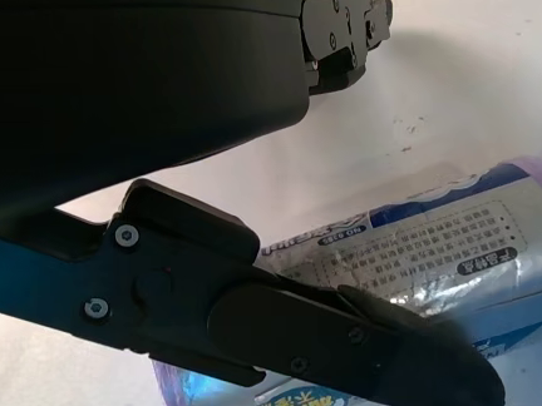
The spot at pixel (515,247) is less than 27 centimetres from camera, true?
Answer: yes
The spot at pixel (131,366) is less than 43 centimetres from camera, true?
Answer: yes
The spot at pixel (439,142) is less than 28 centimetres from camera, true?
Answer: yes
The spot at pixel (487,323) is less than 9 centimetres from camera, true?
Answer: no
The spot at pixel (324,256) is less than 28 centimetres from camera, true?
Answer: yes
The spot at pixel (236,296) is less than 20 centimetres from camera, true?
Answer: yes
